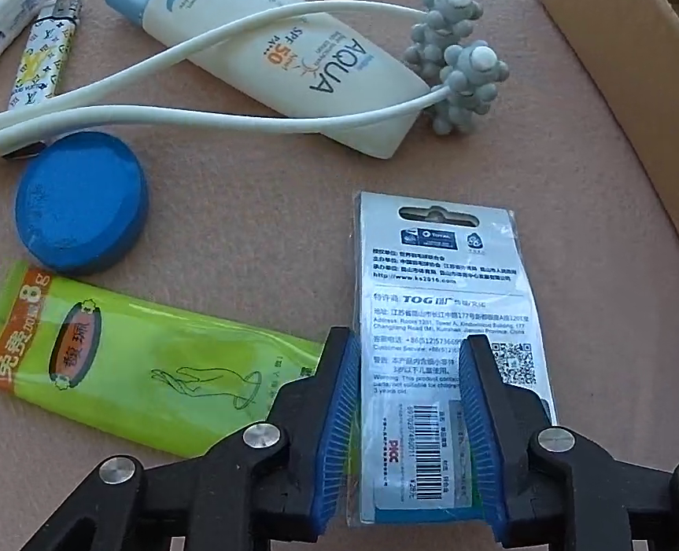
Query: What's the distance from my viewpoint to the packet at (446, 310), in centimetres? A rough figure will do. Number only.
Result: 14
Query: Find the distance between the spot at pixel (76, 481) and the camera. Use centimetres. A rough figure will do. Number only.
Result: 13
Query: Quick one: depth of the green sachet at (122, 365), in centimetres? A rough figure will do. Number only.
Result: 13
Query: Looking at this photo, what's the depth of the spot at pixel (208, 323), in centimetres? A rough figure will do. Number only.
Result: 14
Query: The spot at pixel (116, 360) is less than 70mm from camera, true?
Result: no
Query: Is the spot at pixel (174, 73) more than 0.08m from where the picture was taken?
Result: yes
